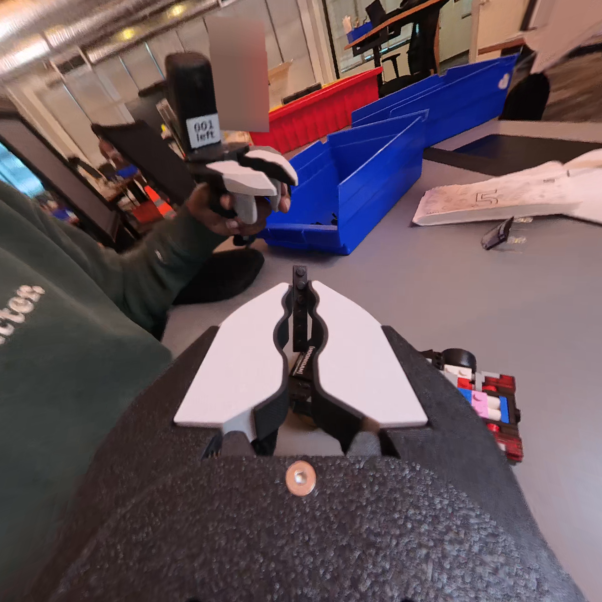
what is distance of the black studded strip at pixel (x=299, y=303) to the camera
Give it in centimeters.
13.6cm
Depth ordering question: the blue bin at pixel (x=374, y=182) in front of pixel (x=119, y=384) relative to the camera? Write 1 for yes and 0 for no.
0
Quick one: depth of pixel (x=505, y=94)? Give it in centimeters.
55.0cm
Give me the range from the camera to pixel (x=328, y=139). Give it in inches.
21.6in
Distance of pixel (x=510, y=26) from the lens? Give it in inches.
143.4in
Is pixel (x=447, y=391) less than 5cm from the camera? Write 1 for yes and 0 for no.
0
